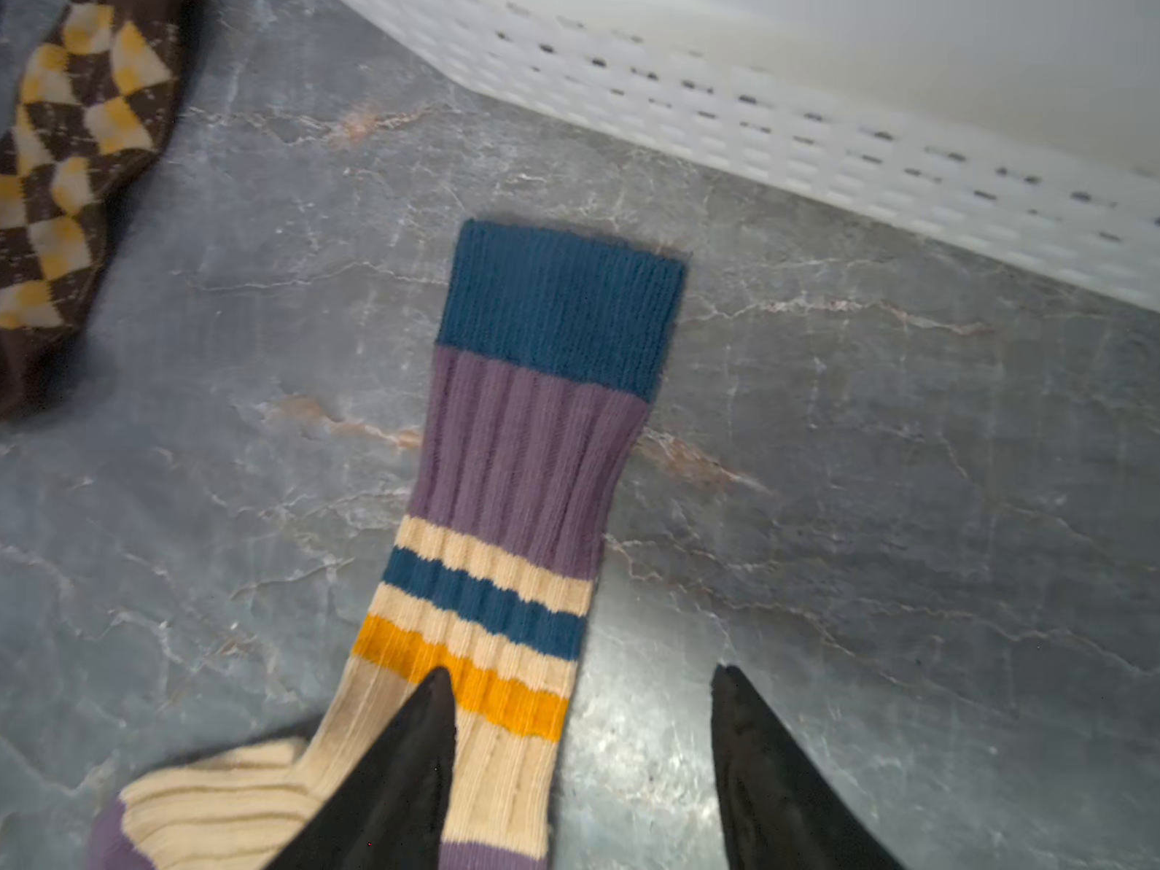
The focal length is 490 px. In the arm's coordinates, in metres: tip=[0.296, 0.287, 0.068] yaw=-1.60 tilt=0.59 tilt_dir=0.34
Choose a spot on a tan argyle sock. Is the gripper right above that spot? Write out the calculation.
Tan argyle sock: pixel (19, 260)
Spot straight below the gripper: (625, 616)
Gap right in the picture ≈ -0.254 m
Gap up in the picture ≈ 0.120 m
Picture right, in the arm's axes = (cos(yaw), sin(yaw)) = (cos(-1.60), sin(-1.60)) = (-0.029, -1.000)
Picture up, in the arm's axes = (-sin(yaw), cos(yaw)) = (1.000, -0.029)
Move = gap right × picture right + gap up × picture up = -0.254 × (-0.029, -1.000) + 0.120 × (1.000, -0.029) = (0.127, 0.251) m
Target = tip + move = (0.296, 0.287) + (0.127, 0.251) = (0.423, 0.538) m
Distance to move = √(0.127² + 0.251²) = 0.281 m
Lined up (within 0.02 m)? 0.281 ≥ 0.02, so no
